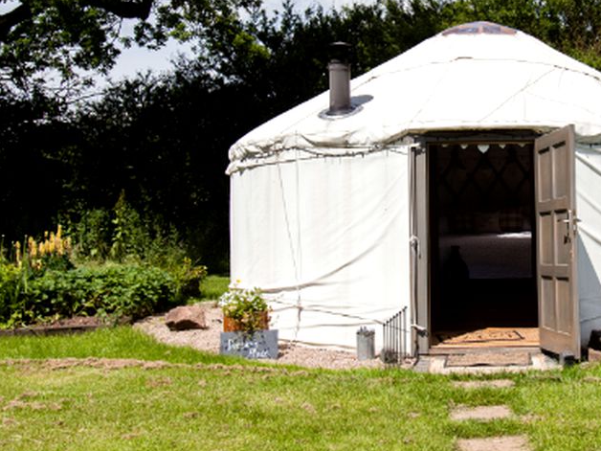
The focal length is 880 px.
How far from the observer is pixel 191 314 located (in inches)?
334

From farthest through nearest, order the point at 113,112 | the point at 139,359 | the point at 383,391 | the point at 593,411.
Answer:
the point at 113,112, the point at 139,359, the point at 383,391, the point at 593,411

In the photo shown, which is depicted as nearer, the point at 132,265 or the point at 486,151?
the point at 132,265

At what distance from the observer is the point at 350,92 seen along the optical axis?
311 inches

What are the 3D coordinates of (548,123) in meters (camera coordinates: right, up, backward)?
(1.88, 0.77, -6.47)

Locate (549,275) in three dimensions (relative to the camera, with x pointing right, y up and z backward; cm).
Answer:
(179, -37, -621)

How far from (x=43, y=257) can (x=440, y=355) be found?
5.50m

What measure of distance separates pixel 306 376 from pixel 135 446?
1744mm

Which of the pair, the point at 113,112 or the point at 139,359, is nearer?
the point at 139,359

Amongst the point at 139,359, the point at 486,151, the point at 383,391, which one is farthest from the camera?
the point at 486,151

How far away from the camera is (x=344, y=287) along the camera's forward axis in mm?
7129

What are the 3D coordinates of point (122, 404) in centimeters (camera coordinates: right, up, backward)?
(-93, -95, -503)

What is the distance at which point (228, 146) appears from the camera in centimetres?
1463

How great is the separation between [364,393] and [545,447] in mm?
1494

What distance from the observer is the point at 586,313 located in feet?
21.4

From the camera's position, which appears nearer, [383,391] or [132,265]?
[383,391]

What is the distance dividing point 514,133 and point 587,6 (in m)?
9.02

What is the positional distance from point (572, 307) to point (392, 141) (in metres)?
1.89

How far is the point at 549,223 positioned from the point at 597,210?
2.22 ft

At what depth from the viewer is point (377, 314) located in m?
6.89

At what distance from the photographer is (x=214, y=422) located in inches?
178

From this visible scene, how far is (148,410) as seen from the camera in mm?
4870

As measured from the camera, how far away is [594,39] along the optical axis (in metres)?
14.3
